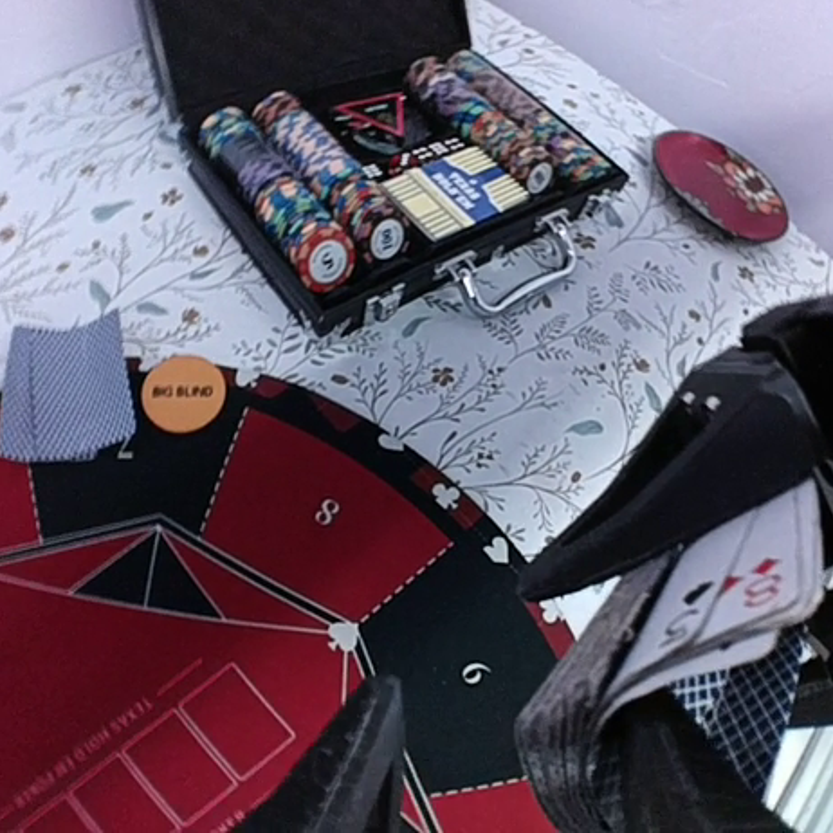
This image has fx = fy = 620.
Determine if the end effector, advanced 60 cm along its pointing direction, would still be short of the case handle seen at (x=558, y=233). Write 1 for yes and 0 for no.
0
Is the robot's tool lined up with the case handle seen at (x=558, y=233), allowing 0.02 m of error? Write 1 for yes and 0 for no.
0
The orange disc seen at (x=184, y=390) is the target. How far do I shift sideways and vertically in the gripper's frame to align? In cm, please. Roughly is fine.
18 cm to the left, then 4 cm down
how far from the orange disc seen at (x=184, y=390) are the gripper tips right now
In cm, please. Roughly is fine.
28 cm
